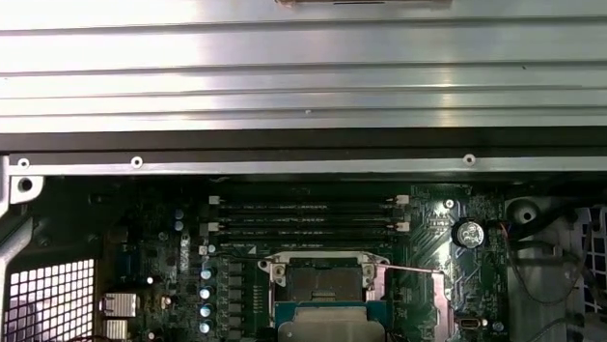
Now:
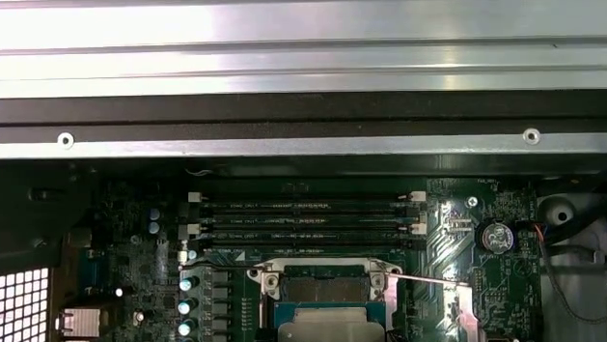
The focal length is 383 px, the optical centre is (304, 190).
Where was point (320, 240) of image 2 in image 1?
[320, 236]
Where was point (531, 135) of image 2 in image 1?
[469, 159]
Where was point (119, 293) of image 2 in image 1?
[150, 281]
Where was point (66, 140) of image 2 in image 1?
[137, 162]
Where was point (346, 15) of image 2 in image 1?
[343, 42]
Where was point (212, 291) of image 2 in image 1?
[228, 279]
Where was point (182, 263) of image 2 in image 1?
[203, 255]
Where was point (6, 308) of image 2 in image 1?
[65, 291]
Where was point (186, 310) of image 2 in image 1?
[207, 295]
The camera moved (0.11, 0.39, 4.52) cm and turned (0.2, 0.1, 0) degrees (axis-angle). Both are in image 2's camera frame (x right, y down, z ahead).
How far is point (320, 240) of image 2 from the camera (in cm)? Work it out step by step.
Match in image 1: (320, 236)
Lens distortion: small
Corrected for the turn = (320, 236) rotated by (-0.2, -0.1, 0) degrees = (319, 237)
Shift in y = 237 - 240 = -3 px, too small to triangulate
Estimated depth ≈ 25.4 cm
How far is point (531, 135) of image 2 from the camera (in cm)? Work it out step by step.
Match in image 1: (469, 159)
Lens distortion: small
Corrected for the turn = (469, 159) rotated by (-0.2, -0.1, 0) degrees = (468, 160)
Shift in x = 468 - 531 = -63 px
Pixels from centre = 468 - 304 = 164 px
Depth = (focal length × move right - pixels from centre × move ahead) / shift = (383 × 0.11 - 164 × 4.52) / (-63) = (42.13 - 741.28) / (-63) = -699.15 / (-63) = 11.1 cm
